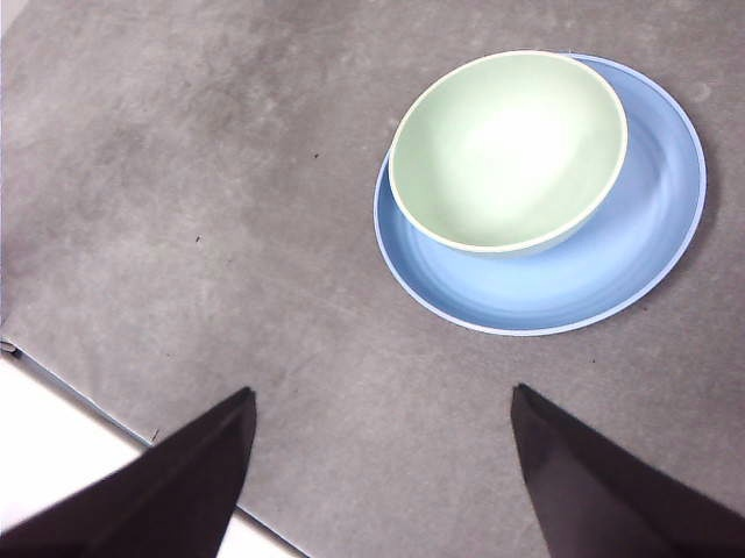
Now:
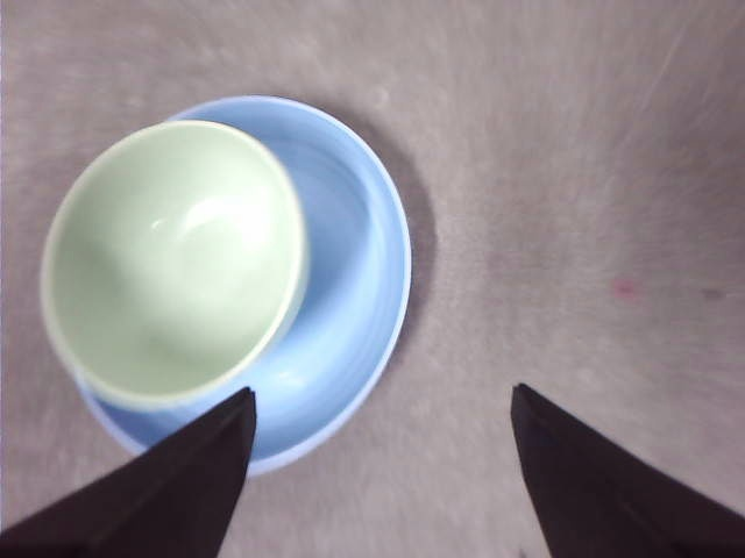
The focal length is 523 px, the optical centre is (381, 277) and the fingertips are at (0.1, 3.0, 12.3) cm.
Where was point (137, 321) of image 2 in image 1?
[434, 200]
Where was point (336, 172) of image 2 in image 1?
[639, 138]
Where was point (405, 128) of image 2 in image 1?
[717, 123]
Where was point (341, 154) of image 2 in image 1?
[654, 123]
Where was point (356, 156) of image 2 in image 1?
[669, 128]
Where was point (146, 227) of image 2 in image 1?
[460, 132]
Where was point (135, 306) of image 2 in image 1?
[434, 189]
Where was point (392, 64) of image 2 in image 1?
[723, 69]
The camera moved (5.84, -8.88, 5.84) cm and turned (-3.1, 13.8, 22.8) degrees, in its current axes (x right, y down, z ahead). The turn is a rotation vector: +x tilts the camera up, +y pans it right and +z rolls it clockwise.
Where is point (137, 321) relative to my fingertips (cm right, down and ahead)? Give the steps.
Same point in image 1: (434, 200)
Lens distortion: small
Without the rotation = (434, 200) rotated by (3.1, -13.8, -22.8) degrees = (270, 181)
Shift in y = 181 − 321 = -140 px
Pixels from centre = 181 − 277 = -96 px
Depth = (focal length × move down − pixels from centre × move ahead) / shift = (523 × (-8.88) − (-96) × 5.84) / (-140) = (-4644.24 − (-560.64)) / (-140) = -4083.6 / (-140) = 29.2 cm
Right of the camera = (x − centre x) × depth / focal length = (137 − 381) × 29.2 / 523 = -13.6 cm
Down from the camera = (y − centre y) × depth / focal length = (321 − 277) × 29.2 / 523 = 2.5 cm
Offset = (right, down, depth) − fingertips = (-13.6, 2.5, 29.2) − (0.1, 3.0, 12.3) = (-13.7, -0.5, 16.9) cm
Between the fingers? no
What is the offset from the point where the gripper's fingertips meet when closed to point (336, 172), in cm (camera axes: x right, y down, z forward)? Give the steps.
Same point in image 1: (639, 138)
Lens distortion: small
Without the rotation = (639, 138) rotated by (3.1, -13.8, -22.8) degrees = (430, 57)
Shift in y = 57 − 172 = -115 px
Pixels from centre = 57 − 277 = -220 px
Depth = (focal length × move down − pixels from centre × move ahead) / shift = (523 × (-8.88) − (-220) × 5.84) / (-115) = (-4644.24 − (-1284.8)) / (-115) = -3359.44 / (-115) = 29.2 cm
Right of the camera = (x − centre x) × depth / focal length = (336 − 381) × 29.2 / 523 = -2.5 cm
Down from the camera = (y − centre y) × depth / focal length = (172 − 277) × 29.2 / 523 = -5.9 cm
Offset = (right, down, depth) − fingertips = (-2.5, -5.9, 29.2) − (0.1, 3.0, 12.3) = (-2.6, -8.9, 16.9) cm
Between the fingers? no
